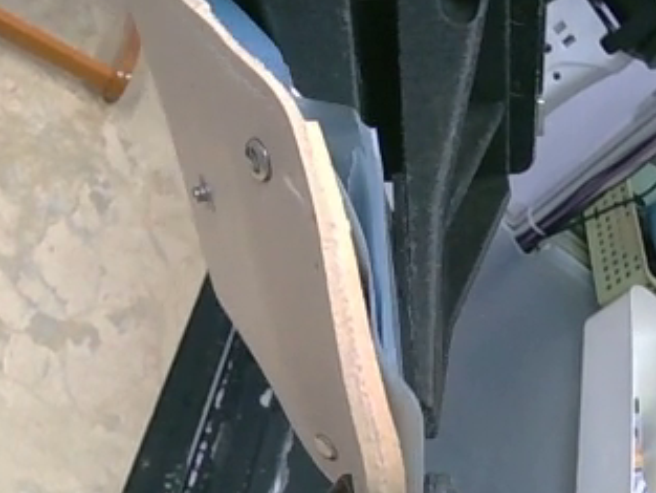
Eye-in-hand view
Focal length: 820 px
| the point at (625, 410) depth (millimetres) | 786 |
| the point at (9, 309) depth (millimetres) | 569 |
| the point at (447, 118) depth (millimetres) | 151 |
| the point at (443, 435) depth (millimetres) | 720 |
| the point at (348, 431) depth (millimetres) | 112 |
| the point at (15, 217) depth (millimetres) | 614 |
